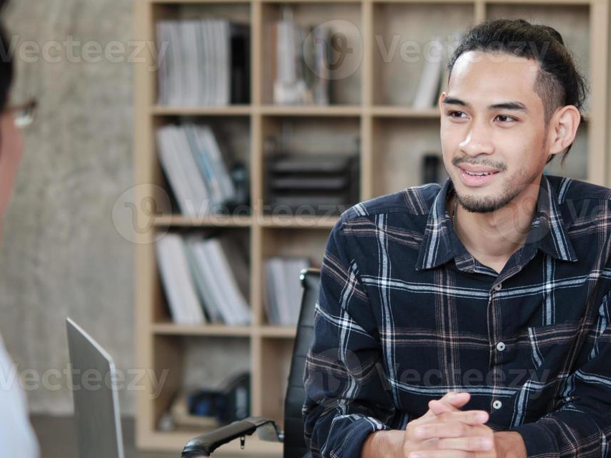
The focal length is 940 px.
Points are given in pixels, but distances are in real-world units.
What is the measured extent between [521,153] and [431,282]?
328 millimetres

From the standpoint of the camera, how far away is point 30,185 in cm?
442

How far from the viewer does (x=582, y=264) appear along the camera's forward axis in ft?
6.15

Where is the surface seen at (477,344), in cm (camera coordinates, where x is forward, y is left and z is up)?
(187, -35, -23)

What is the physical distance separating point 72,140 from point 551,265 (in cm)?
298

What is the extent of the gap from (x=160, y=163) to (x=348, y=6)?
103cm

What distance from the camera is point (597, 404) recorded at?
71.4 inches

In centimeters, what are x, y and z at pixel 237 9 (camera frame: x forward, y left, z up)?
(416, 29, 96)

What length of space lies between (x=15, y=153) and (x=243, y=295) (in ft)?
10.0

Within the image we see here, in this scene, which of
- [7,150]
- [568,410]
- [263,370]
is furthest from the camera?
[263,370]

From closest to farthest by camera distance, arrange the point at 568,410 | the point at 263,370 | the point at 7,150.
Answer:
the point at 7,150 < the point at 568,410 < the point at 263,370

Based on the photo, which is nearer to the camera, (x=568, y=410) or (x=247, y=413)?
(x=568, y=410)

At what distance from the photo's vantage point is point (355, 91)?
4.05 metres

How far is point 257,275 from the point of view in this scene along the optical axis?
3820 millimetres

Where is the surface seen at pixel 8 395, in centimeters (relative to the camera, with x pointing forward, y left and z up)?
(75, 23, -13)

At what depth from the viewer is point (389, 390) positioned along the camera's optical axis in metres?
1.92

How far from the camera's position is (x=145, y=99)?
3.84 m

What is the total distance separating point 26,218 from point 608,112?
8.66ft

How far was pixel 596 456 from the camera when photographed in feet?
5.71

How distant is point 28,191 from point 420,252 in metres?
2.94

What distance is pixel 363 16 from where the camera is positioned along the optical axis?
3.77 meters

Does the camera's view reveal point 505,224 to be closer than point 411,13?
Yes

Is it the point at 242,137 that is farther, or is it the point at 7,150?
the point at 242,137
